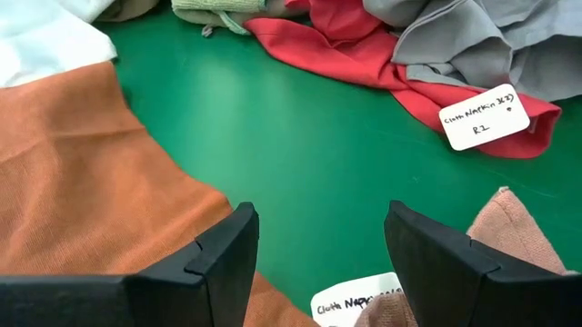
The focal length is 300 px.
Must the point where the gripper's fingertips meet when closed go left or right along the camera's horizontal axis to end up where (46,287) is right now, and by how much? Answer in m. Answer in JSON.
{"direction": "left", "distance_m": 0.040}

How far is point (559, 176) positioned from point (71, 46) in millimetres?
411

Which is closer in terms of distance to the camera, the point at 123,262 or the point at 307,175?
the point at 123,262

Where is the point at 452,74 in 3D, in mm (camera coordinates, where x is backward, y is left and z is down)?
(-252, -137, -80)

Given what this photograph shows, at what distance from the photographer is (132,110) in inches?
8.95

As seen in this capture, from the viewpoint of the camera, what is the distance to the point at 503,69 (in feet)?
0.730

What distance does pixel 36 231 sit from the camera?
0.480 ft

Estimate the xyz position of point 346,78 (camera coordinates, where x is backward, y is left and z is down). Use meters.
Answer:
(-0.268, -0.049, -0.081)

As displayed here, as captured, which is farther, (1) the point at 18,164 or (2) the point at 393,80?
(2) the point at 393,80

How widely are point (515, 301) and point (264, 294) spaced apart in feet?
0.392

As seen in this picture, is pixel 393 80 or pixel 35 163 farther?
pixel 393 80

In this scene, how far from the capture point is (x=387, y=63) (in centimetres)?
26.8

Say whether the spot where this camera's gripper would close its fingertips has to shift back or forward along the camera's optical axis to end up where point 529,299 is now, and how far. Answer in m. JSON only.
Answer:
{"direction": "back", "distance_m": 0.061}

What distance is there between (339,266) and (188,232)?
0.284 ft

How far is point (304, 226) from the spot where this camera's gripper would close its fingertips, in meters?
0.072

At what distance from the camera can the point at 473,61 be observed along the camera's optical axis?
0.236m

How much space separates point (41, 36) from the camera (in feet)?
0.781

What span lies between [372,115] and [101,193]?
0.675 ft

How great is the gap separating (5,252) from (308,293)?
0.149 m

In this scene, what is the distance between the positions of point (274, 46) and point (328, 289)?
0.722ft

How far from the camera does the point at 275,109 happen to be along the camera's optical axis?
0.804 feet

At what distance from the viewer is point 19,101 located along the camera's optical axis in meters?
0.185

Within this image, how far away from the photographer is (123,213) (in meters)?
0.165

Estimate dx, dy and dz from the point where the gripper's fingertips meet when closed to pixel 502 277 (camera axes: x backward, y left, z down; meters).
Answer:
(0.053, -0.030, 0.002)

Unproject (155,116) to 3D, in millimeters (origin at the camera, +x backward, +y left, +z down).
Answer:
(-225, 106, -39)
